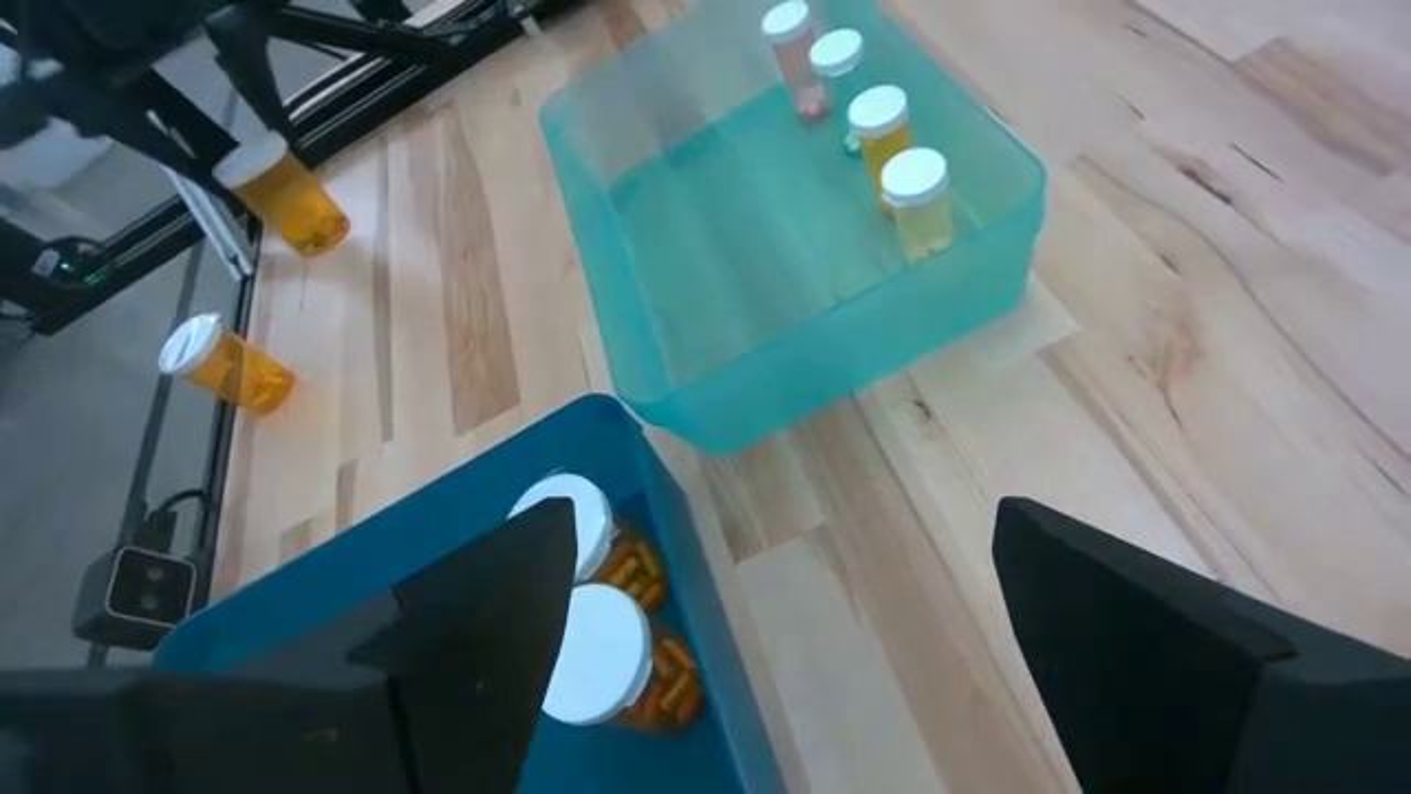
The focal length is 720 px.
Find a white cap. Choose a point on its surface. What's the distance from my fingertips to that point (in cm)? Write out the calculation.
Where the fingertips would meet: pixel (784, 529), depth ≈ 10.9 cm
White cap: pixel (600, 676), depth ≈ 23.6 cm
Forward = object depth − fingertip depth = 23.6 − 10.9 = 12.7 cm
Right of the fingertips ≈ -4.8 cm
Down from the fingertips ≈ 7.0 cm
Distance = √(forward² + right² + down²) = √(12.7² + (-4.8)² + 7.0²) = 15.3 cm
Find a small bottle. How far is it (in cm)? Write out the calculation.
Pixel: (913, 175)
Edges: (891, 206), (948, 200)
Apparent size = √((948 − 891)² + (206 − 200)²) = 57 px
Physical size ≈ 2.3 cm
Distance = focal length × physical size ÷ apparent size = 720 × 2.3 ÷ 57 = 29.1 cm
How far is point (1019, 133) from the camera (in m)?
0.367
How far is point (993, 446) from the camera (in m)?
0.292
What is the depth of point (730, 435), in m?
0.325
